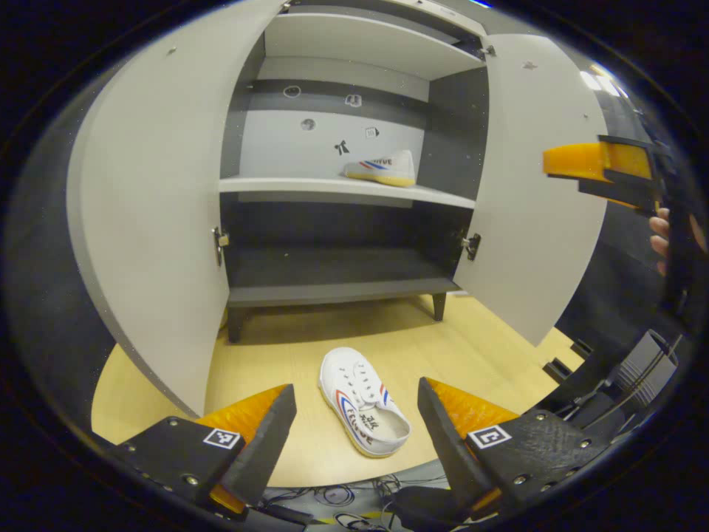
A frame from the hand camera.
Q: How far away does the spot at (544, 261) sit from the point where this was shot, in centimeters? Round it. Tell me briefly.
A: 29cm, roughly.
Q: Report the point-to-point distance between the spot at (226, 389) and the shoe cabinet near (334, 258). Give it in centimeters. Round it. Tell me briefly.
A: Somewhere around 39cm.
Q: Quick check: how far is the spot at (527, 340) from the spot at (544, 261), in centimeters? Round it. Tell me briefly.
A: Roughly 15cm in a straight line.
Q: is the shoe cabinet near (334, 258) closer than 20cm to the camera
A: no
